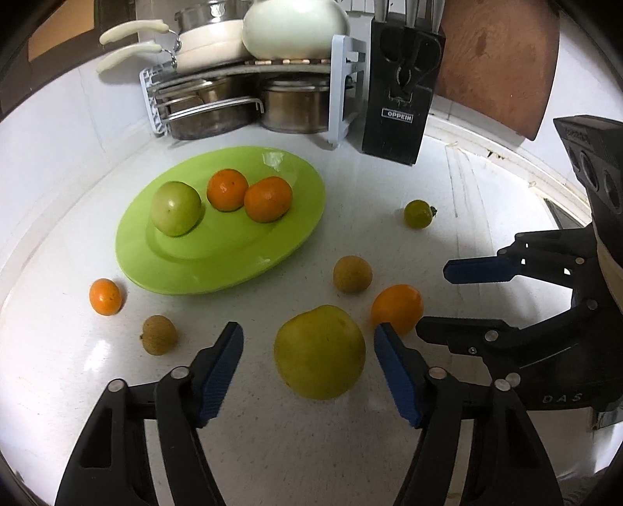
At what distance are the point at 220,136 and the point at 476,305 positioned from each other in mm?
442

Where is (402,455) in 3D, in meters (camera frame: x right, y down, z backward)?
(0.057, 0.117, -0.102)

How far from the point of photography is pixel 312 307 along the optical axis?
0.168 meters

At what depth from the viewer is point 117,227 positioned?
22.3 centimetres

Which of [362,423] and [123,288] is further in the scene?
[123,288]

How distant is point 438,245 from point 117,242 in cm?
31.4

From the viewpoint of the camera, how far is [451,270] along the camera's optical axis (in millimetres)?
150

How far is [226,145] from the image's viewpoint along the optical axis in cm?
33.6

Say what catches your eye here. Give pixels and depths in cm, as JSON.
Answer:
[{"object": "black knife block", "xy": [396, 93], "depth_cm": 23.3}, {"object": "big yellow-green fruit", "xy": [319, 352], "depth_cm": 10.2}, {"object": "white counter", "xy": [486, 187], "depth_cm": 28.8}, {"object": "green plate", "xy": [288, 241], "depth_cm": 18.1}, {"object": "green fruit", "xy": [176, 208], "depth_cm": 17.7}]

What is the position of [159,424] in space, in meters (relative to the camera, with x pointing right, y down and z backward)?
(-0.042, 0.045, -0.046)

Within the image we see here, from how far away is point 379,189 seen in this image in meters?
0.257

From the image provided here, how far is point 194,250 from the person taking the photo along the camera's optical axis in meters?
0.192

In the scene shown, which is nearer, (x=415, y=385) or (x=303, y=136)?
(x=415, y=385)

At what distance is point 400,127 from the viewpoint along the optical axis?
0.864 ft

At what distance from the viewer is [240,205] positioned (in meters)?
0.213

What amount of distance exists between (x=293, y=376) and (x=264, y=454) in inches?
2.40

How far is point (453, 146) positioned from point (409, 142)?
18.9cm

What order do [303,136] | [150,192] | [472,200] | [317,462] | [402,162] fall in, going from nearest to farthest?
[317,462] < [150,192] < [472,200] < [402,162] < [303,136]
